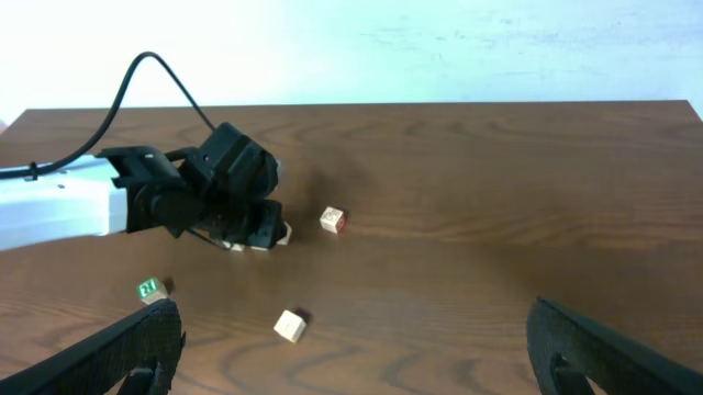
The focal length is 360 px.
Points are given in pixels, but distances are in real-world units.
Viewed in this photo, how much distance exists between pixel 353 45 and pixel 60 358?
0.756m

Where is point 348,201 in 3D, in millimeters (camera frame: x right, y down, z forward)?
(1, 10, 655)

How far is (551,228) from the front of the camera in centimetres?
57.3

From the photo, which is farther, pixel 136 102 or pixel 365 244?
pixel 136 102

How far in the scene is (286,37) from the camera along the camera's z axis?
2.437 feet

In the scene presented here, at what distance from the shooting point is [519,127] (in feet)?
2.337

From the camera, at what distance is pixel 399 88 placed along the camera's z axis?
0.797 m

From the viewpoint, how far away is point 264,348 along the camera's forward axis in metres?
0.516

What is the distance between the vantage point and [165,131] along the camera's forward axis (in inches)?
33.28

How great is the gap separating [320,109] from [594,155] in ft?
1.836

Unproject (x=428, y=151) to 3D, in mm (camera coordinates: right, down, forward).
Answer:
(160, -87, 704)

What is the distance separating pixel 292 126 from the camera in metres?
0.799

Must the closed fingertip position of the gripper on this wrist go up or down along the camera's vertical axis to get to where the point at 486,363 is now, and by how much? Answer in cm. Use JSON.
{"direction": "down", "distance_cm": 18.8}

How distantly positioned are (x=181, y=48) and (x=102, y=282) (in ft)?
1.691

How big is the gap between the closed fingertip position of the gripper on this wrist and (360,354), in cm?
44.2

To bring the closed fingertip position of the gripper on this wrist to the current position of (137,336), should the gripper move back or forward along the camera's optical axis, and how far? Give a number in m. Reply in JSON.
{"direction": "back", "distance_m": 0.018}

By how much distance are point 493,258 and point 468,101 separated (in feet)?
1.292

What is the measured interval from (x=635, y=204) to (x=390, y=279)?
423 mm

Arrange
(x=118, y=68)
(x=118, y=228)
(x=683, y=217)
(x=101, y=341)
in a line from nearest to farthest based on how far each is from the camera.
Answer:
1. (x=101, y=341)
2. (x=118, y=228)
3. (x=683, y=217)
4. (x=118, y=68)

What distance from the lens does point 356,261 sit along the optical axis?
581 millimetres

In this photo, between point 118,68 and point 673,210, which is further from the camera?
point 118,68

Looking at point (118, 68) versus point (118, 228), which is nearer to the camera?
point (118, 228)

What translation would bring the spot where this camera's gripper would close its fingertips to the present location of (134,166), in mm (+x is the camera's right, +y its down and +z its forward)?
(-203, -63, 243)

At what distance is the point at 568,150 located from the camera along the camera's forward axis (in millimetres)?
662

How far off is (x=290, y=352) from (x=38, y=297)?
0.469m

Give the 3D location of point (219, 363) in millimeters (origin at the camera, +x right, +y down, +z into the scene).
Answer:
(-186, 243, 511)

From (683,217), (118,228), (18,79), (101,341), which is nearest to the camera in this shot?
(101,341)
